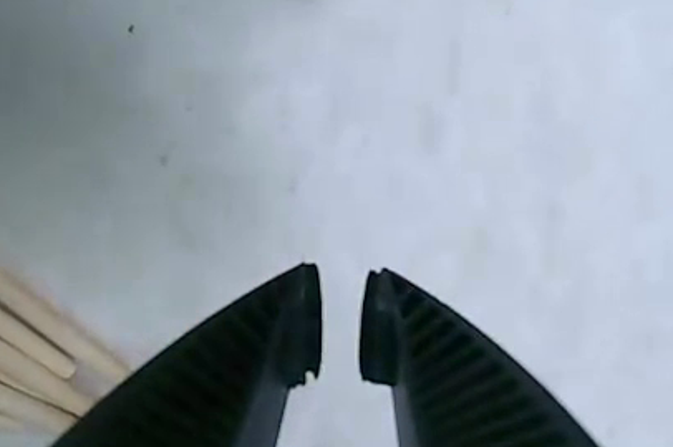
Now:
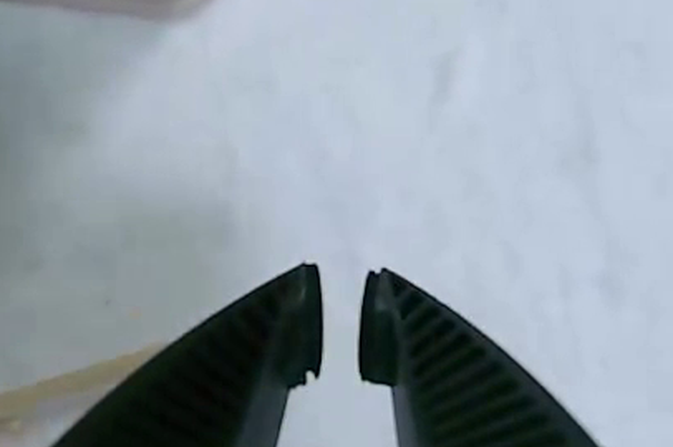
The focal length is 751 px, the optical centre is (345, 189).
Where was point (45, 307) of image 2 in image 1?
[218, 174]
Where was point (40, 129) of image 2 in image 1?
out of view
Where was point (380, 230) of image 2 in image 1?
[578, 190]
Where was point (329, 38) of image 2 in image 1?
out of view
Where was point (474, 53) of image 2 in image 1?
out of view
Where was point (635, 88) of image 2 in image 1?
out of view
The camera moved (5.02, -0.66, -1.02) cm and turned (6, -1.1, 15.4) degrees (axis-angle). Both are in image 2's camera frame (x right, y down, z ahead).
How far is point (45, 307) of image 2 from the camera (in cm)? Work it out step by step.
Same point in image 1: (218, 174)
Lens distortion: small
Corrected for the turn = (218, 174) rotated by (-6, 1.1, -15.4) degrees = (243, 284)
Parallax in x = 243 − 45 = 198 px
Pixels from centre = 243 − 345 = -102 px
Depth = (focal length × move right − pixels from centre × move ahead) / parallax = (751 × 5.02 − (-102) × (-1.02)) / 198 = (3770.02 − 104.04) / 198 = 3665.98 / 198 = 18.5 cm
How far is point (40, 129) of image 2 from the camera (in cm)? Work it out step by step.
Same point in image 1: out of view, so can't triangulate
Depth by eye ≈ 19.1 cm
